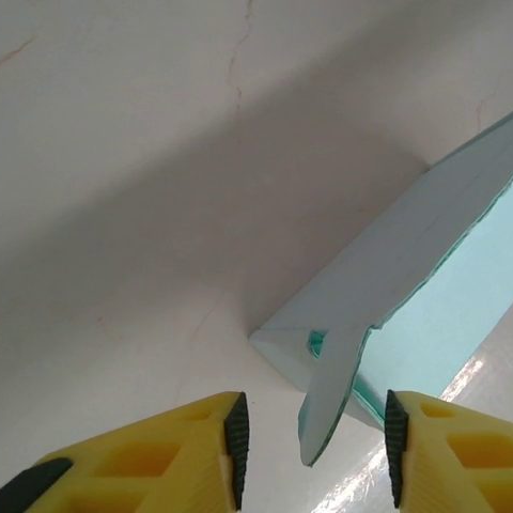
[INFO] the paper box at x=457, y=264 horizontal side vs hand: Right
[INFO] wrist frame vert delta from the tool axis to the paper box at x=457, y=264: 0.008 m up
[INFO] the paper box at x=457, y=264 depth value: 0.141 m
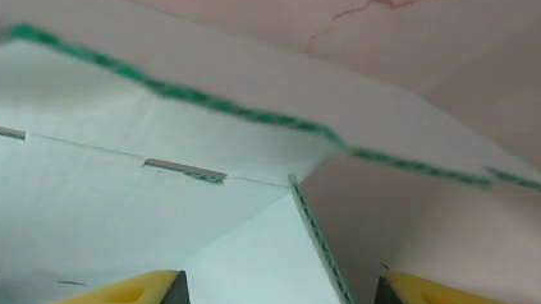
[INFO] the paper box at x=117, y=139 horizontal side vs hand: Left
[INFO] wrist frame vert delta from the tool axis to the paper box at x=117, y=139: 0.018 m up
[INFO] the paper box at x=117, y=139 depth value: 0.110 m
